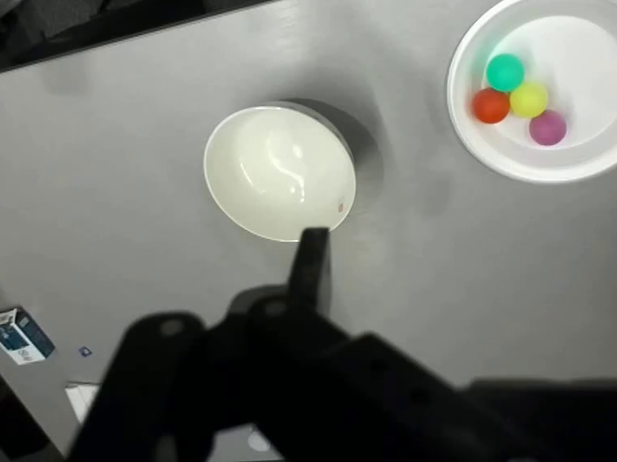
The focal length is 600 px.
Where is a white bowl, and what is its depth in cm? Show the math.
Pixel: (277, 158)
Endpoints: (212, 194), (348, 149)
Size in the image = sqrt((348 - 212)**2 + (194 - 149)**2) = 143 px
True size ~ 16.8 cm
Distance from the camera = focal length * true size / size in the image = 600 * 16.8 / 143 = 70.5 cm
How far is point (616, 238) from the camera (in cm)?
73.2
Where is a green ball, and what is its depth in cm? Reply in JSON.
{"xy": [505, 72], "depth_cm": 61.1}
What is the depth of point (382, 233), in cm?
78.0
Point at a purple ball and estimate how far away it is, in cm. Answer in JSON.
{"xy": [549, 123], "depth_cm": 63.3}
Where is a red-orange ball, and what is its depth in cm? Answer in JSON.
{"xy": [487, 101], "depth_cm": 62.9}
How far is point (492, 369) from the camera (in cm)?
87.2
